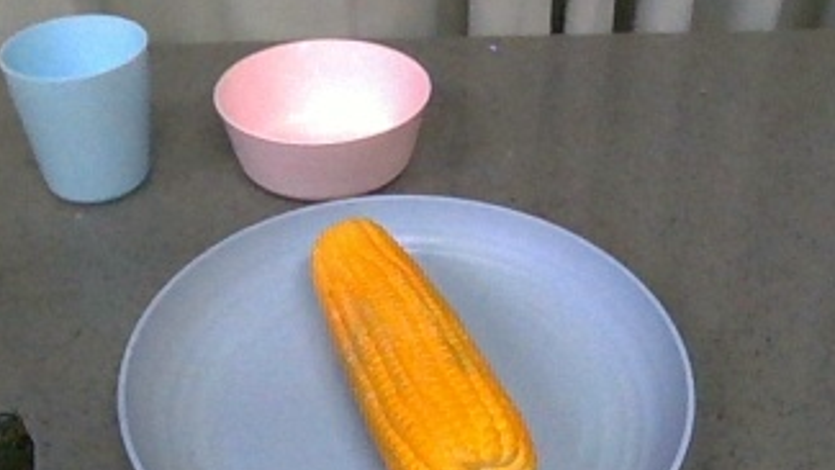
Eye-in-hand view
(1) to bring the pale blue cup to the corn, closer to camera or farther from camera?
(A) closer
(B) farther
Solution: A
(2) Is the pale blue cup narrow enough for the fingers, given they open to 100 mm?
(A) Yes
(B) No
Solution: A
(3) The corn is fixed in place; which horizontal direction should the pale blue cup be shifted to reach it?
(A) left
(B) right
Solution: B
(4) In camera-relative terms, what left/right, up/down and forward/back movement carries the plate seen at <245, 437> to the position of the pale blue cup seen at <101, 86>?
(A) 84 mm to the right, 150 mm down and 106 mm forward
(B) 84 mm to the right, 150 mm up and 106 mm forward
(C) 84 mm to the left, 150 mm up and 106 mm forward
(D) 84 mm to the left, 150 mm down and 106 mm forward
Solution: C
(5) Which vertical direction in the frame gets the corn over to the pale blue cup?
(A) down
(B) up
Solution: B
